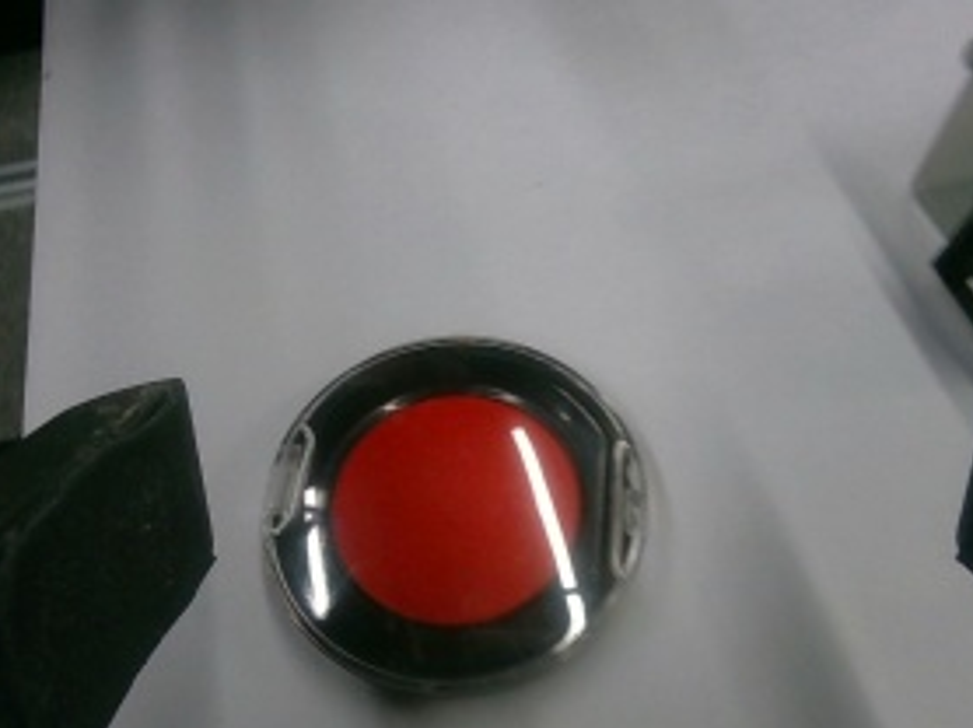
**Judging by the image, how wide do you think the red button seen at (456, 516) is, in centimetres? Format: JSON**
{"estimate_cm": 4.0}

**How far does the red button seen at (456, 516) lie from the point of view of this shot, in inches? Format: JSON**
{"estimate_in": 4.8}

